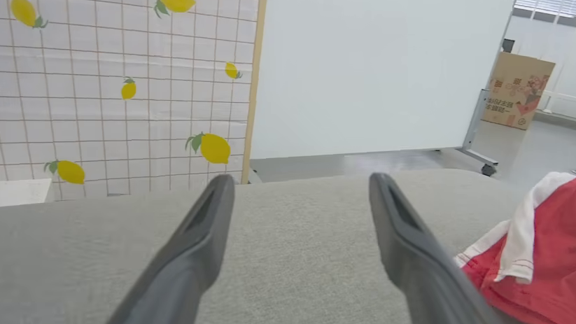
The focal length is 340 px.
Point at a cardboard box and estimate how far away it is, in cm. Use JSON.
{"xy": [523, 73], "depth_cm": 234.7}
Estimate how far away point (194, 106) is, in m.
0.837
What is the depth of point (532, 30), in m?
3.015
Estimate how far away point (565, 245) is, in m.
0.286
